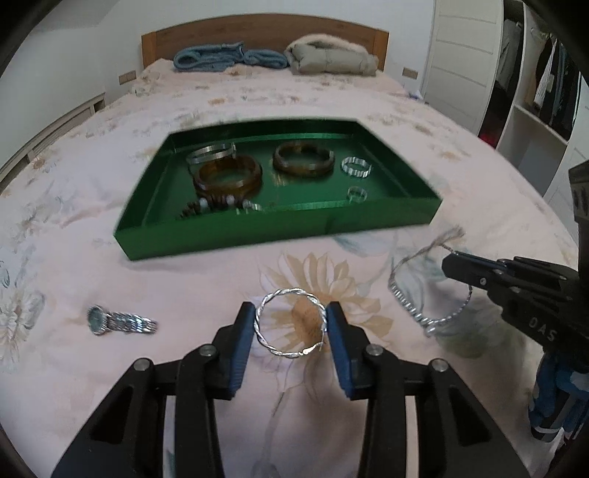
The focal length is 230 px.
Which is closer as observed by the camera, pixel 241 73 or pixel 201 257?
pixel 201 257

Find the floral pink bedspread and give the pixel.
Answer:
(184, 279)

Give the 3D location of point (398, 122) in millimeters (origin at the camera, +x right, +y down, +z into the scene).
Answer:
(268, -317, 465)

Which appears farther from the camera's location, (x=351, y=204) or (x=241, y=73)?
(x=241, y=73)

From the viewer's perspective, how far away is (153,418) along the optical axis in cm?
4.7

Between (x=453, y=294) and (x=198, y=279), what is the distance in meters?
0.206

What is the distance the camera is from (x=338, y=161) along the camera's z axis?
276mm

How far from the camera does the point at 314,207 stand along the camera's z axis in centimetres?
16.4

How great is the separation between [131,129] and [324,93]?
0.596 meters

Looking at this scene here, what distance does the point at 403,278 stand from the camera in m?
0.163

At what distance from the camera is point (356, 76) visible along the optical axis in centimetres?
98.0

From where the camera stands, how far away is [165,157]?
9.98 inches

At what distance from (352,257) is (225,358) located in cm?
12.5

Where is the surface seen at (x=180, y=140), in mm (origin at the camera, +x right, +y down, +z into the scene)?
(-167, -161, 283)

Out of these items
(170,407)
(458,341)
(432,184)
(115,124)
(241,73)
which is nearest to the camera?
(170,407)

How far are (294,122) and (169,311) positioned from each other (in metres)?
0.303

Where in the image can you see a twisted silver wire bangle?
[290, 324]

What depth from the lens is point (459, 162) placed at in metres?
0.349

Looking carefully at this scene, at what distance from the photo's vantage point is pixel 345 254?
17.2 centimetres

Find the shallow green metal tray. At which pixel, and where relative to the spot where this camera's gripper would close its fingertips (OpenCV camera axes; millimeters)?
[279, 230], offset (-9, -48, 40)
